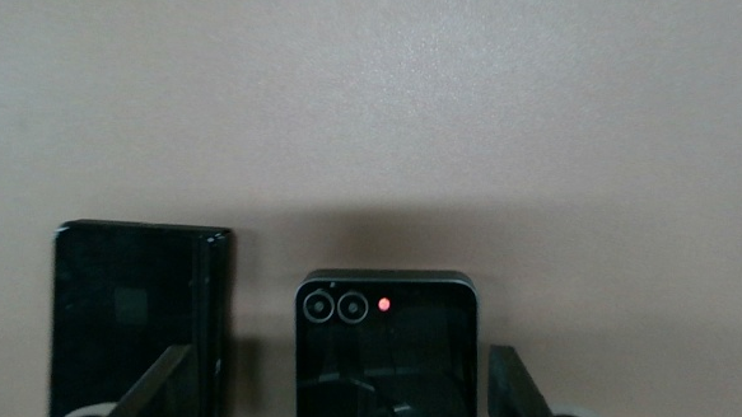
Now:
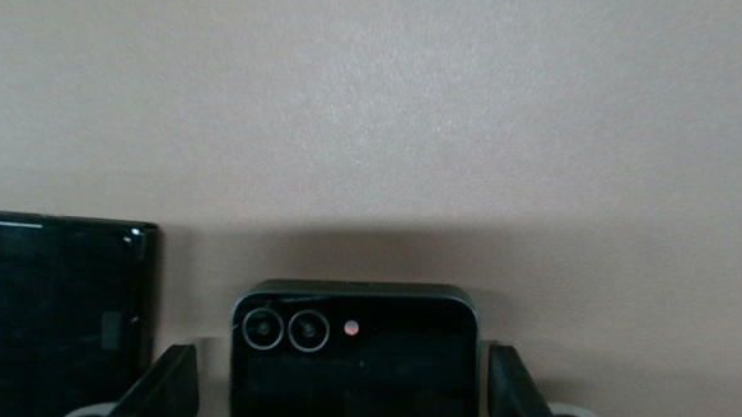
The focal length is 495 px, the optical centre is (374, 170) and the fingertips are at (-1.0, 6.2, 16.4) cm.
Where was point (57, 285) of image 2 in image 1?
[158, 278]
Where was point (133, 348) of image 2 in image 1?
[210, 329]
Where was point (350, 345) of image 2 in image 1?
[383, 317]
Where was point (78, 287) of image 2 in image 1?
[173, 280]
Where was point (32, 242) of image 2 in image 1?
[138, 245]
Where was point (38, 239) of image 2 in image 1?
[142, 243]
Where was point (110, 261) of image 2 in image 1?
[197, 258]
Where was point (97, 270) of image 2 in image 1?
[187, 265]
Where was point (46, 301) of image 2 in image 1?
[149, 292]
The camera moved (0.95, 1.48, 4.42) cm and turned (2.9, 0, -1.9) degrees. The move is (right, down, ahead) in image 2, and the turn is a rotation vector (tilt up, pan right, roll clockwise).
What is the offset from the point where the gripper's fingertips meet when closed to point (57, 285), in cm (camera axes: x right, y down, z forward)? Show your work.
In image 1: (158, 278)
Lens distortion: small
With the camera's turn undone = (158, 278) rotated by (-2.9, 0, 1.9) degrees = (151, 297)
Disparity in x = 151 - 57 = 94 px
Pixels from centre = 151 - 374 = -223 px
Depth = (focal length × move right - pixels from centre × move ahead) / disparity = (495 × 0.95 - (-223) × 4.42) / 94 = (470.25 - (-985.66)) / 94 = 1455.91 / 94 = 15.5 cm
Right of the camera = (x - centre x) × depth / focal length = (57 - 374) × 15.5 / 495 = -9.9 cm
Down from the camera = (y - centre y) × depth / focal length = (285 - 170) × 15.5 / 495 = 3.6 cm
From the fingertips = (right, down, depth) - fingertips = (-9.9, 3.6, 15.5) - (-1.0, 6.2, 16.4) = (-8.9, -2.6, -0.9) cm
Would closing now pinch that exact spot? no
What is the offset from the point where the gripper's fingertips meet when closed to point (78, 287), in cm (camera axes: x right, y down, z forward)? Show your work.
In image 1: (173, 280)
Lens distortion: small
With the camera's turn undone = (173, 280) rotated by (-2.9, 0, 1.9) degrees = (167, 300)
Disparity in x = 167 - 78 = 89 px
Pixels from centre = 167 - 374 = -207 px
Depth = (focal length × move right - pixels from centre × move ahead) / disparity = (495 × 0.95 - (-207) × 4.42) / 89 = (470.25 - (-914.94)) / 89 = 1385.19 / 89 = 15.6 cm
Right of the camera = (x - centre x) × depth / focal length = (78 - 374) × 15.6 / 495 = -9.3 cm
Down from the camera = (y - centre y) × depth / focal length = (287 - 170) × 15.6 / 495 = 3.7 cm
From the fingertips = (right, down, depth) - fingertips = (-9.3, 3.7, 15.6) - (-1.0, 6.2, 16.4) = (-8.3, -2.5, -0.8) cm
Would closing now pinch that exact spot? no
